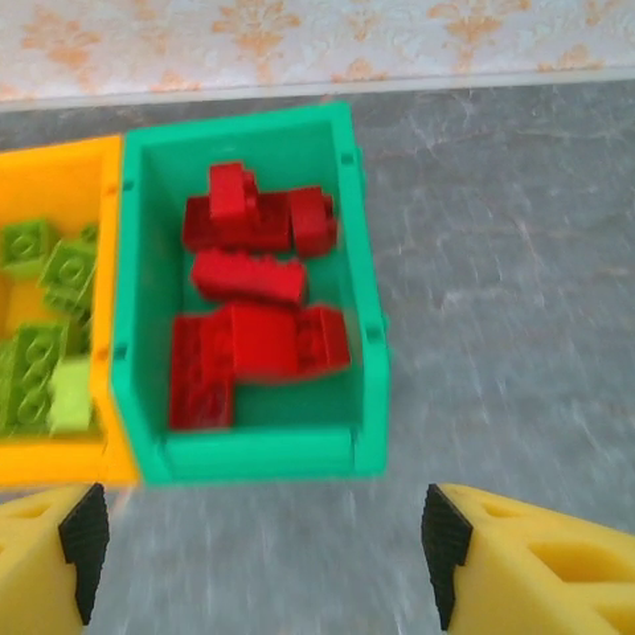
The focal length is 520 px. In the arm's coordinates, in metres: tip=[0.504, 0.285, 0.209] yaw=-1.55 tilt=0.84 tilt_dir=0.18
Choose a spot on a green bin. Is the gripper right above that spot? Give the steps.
Green bin: at (254, 447)
Where the gripper would land: (328, 511)
Gap right in the picture ≈ -0.030 m
Gap up in the picture ≈ 0.028 m
Picture right, in the arm's axes = (cos(yaw), sin(yaw)) = (cos(-1.55), sin(-1.55)) = (0.021, -1.000)
Picture up, in the arm's axes = (-sin(yaw), cos(yaw)) = (1.000, 0.021)
Move = gap right * picture right + gap up * picture up = -0.030 * (0.021, -1.000) + 0.028 * (1.000, 0.021) = (0.027, 0.031) m
Goal = tip + move = (0.504, 0.285) + (0.027, 0.031) = (0.531, 0.316) m
Length of the move = sqrt(0.027^2 + 0.031^2) = 0.041 m
Lined up (within 0.02 m)? 0.041 >= 0.02, so no
